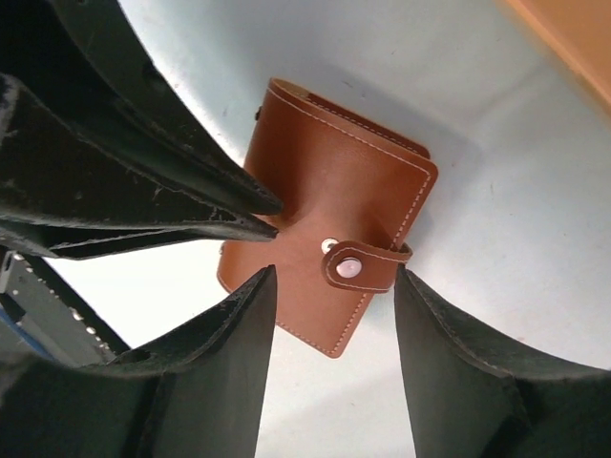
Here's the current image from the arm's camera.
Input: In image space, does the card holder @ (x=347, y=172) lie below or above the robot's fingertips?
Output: Above
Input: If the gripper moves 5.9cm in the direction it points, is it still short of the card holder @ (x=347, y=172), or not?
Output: No
